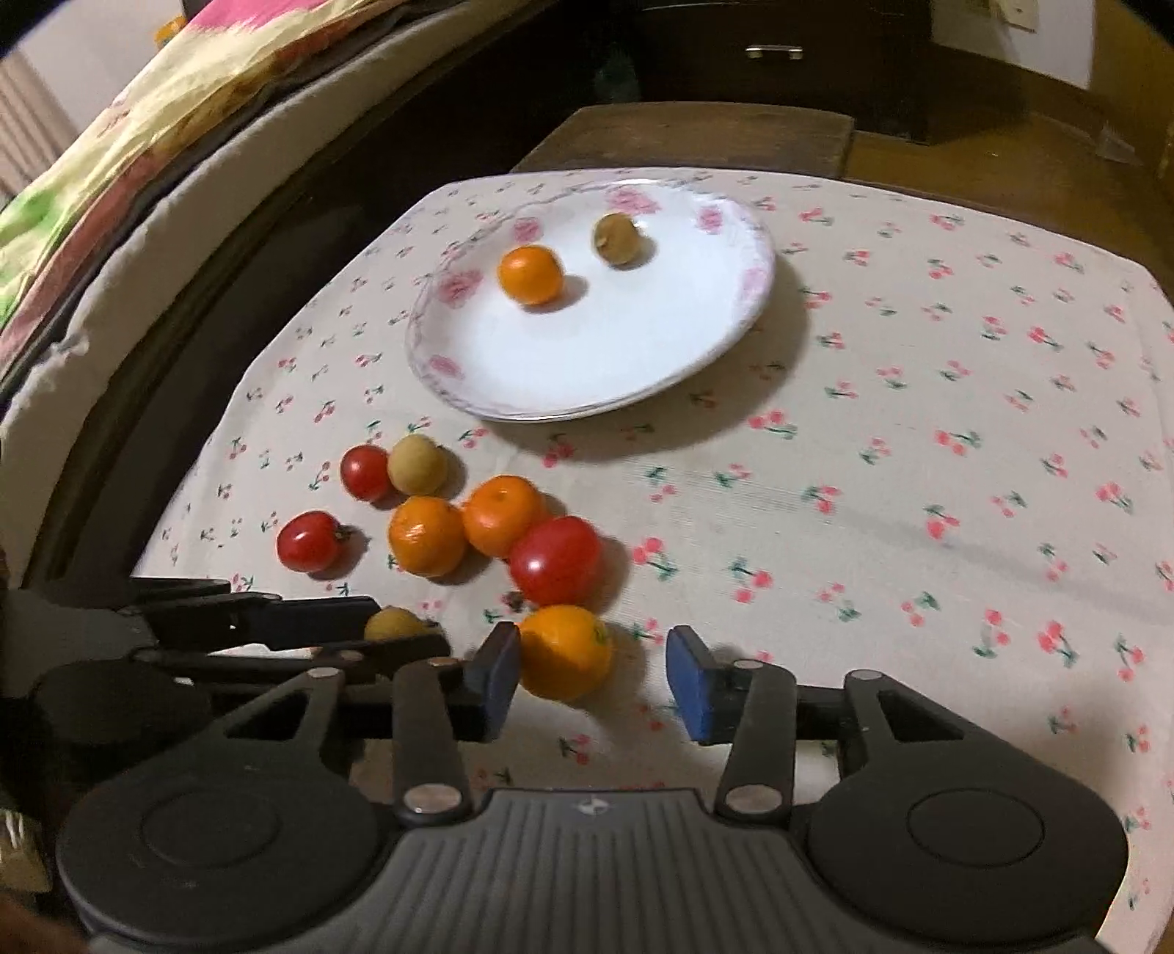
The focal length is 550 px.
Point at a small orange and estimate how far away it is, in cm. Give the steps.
Pixel: (425, 534)
Edge pixels: (427, 496), (427, 577)
Apparent span = 577 - 496 = 81 px
True span ≈ 3.3 cm
Distance from the camera = focal length * true span / apparent span = 550 * 3.3 / 81 = 22.4 cm
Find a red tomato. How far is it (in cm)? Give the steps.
Pixel: (556, 558)
Edge pixels: (509, 561), (599, 561)
Apparent span = 599 - 509 = 90 px
True span ≈ 3.2 cm
Distance from the camera = focal length * true span / apparent span = 550 * 3.2 / 90 = 19.6 cm
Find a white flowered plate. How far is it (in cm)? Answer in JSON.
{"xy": [629, 332], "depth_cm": 25.8}
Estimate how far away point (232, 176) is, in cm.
30.3
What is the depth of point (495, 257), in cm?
29.8
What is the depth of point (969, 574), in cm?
16.4
